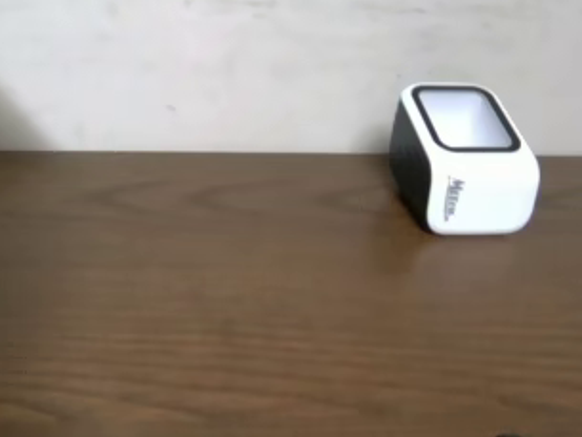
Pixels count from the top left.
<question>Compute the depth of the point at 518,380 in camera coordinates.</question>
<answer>Its depth is about 15.0 inches.</answer>
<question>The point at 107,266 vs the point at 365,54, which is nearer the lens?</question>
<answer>It looks like the point at 107,266 is nearer.</answer>
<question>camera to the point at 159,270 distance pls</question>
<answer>Looks like 16.9 inches.</answer>
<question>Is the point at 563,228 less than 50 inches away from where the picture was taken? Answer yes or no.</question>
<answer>Yes</answer>
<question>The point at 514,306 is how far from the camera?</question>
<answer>17.7 inches.</answer>
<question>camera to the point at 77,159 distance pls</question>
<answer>Roughly 22.4 inches.</answer>
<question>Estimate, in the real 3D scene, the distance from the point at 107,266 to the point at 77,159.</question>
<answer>That's roughly 7.3 inches.</answer>
